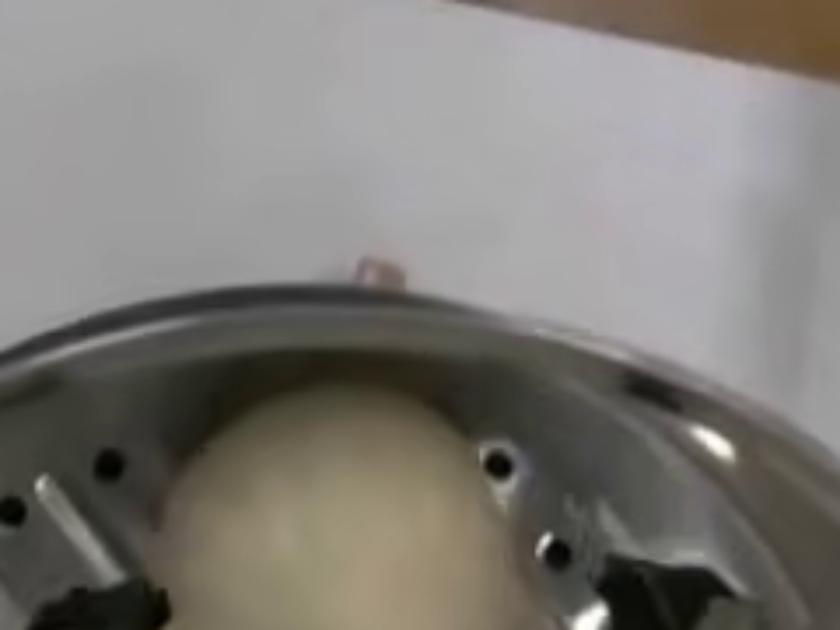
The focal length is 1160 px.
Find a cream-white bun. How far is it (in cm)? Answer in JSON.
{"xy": [330, 544], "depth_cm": 20.8}
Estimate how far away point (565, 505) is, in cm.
25.9
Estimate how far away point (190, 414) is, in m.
0.243
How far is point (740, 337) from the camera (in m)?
0.421
